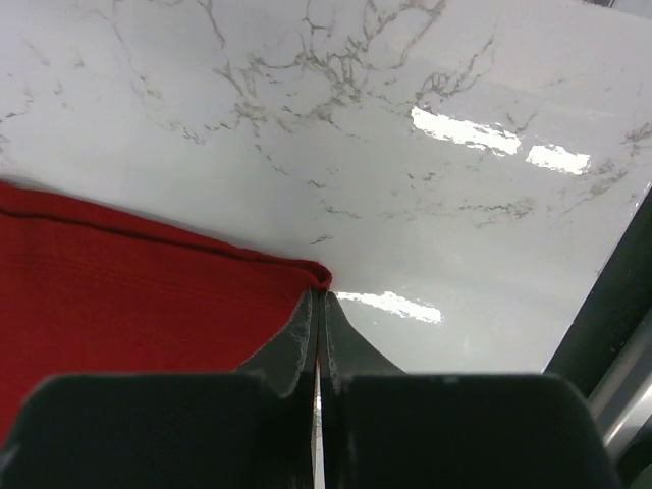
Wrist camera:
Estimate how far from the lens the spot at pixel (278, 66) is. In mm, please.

132 millimeters

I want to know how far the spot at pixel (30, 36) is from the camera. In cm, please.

13.6 centimeters

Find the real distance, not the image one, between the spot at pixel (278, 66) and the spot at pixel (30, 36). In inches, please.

3.4 inches

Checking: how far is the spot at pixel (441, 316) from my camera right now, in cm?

15.9 centimeters

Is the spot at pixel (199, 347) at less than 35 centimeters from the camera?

Yes

